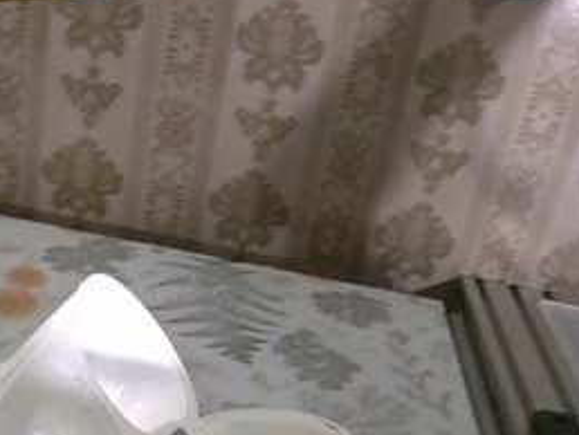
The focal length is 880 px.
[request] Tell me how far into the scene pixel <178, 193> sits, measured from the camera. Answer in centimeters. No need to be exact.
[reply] 73
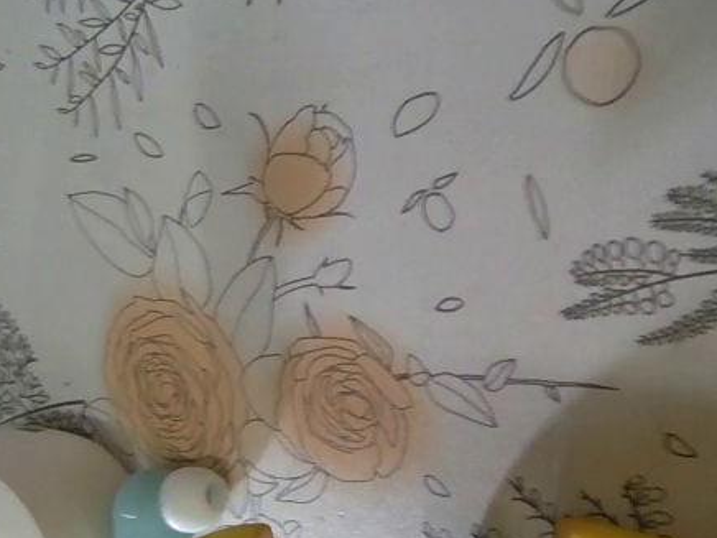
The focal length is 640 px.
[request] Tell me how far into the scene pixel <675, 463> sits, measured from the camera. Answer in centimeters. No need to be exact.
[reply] 8
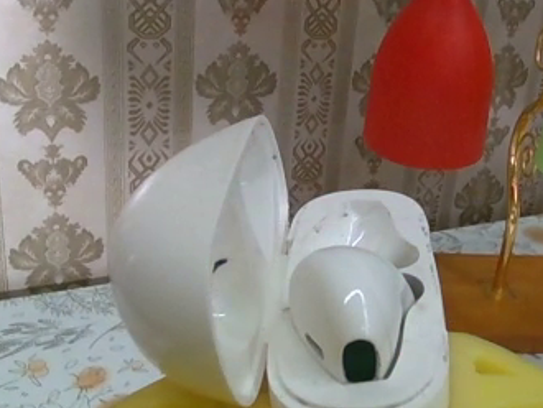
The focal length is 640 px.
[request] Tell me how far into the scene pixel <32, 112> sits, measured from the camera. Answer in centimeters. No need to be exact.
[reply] 49
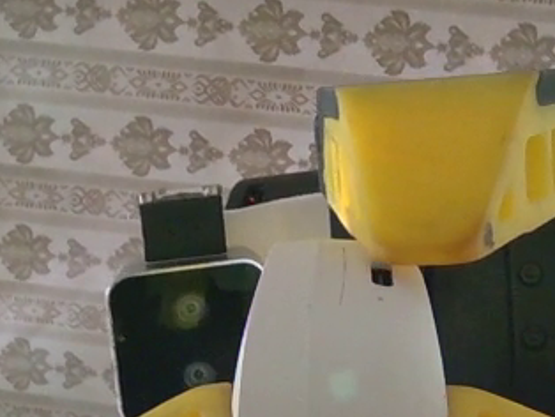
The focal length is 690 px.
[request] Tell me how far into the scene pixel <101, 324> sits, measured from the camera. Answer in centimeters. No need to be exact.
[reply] 85
